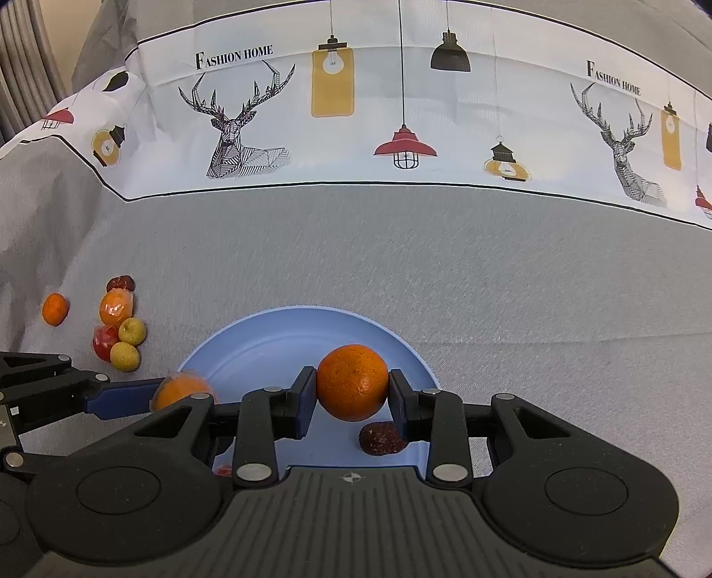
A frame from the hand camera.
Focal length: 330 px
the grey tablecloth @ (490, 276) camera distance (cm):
29
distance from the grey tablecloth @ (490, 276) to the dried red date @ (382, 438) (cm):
18
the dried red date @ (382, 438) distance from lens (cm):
19
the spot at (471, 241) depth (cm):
31
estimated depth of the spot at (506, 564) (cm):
3
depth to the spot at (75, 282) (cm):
31
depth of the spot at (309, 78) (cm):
40
